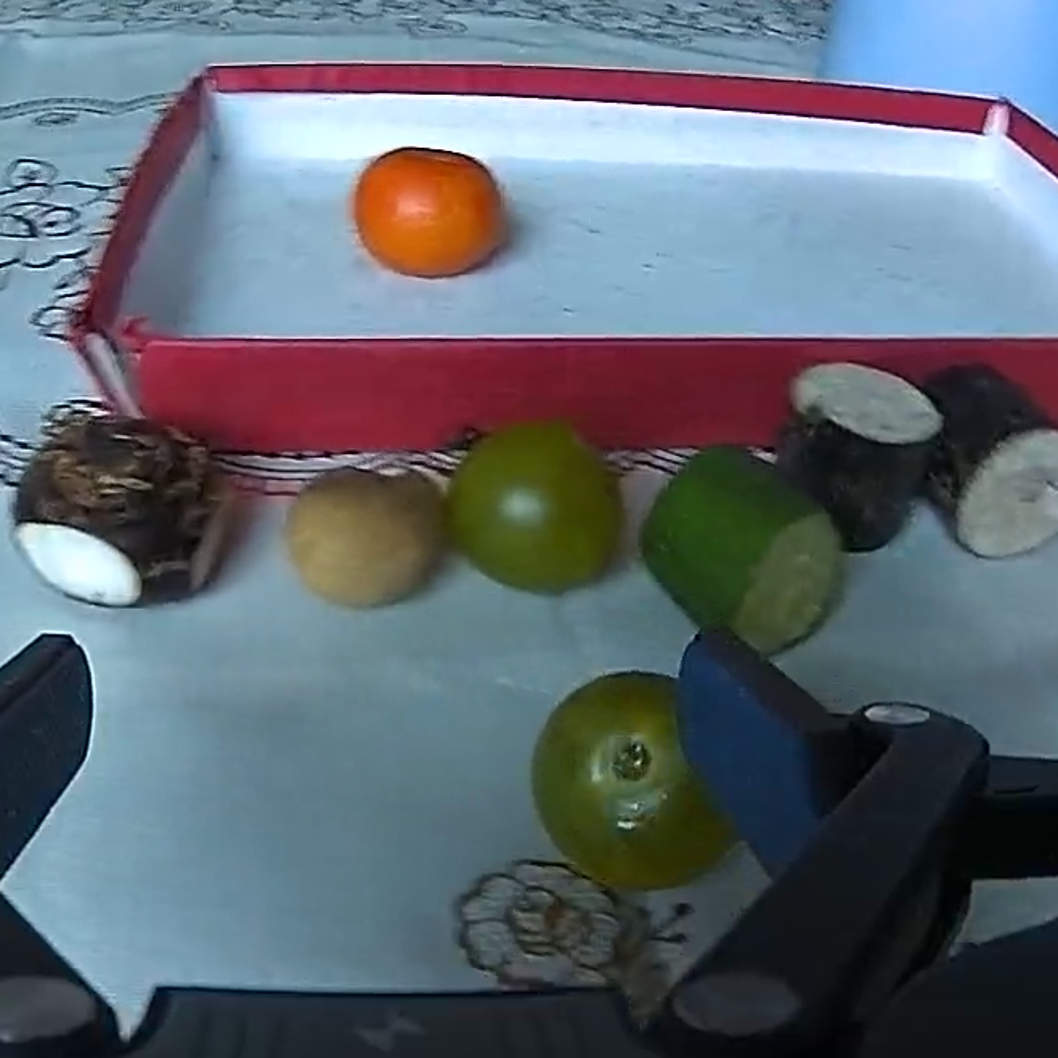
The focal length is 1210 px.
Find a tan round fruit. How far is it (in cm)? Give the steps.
Pixel: (365, 535)
Edge pixels: (284, 542), (451, 537)
Size in pixels = √((451 − 284)² + (542 − 537)²) = 167 px
Actual size ≈ 3.2 cm
Depth = focal length × actual size ÷ size in pixels = 1210 × 3.2 ÷ 167 = 23.2 cm
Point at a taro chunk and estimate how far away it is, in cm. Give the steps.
Pixel: (124, 511)
Edge pixels: (25, 471), (221, 559)
Size in pixels = √((221 − 25)² + (559 − 471)²) = 215 px
Actual size ≈ 4.2 cm
Depth = focal length × actual size ÷ size in pixels = 1210 × 4.2 ÷ 215 = 23.6 cm
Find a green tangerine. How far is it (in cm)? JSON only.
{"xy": [533, 508], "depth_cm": 22.3}
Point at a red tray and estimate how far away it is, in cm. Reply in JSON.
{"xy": [659, 398], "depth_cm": 26.2}
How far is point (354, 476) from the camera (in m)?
0.23
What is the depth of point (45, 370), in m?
0.30
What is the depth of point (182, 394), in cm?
25.5
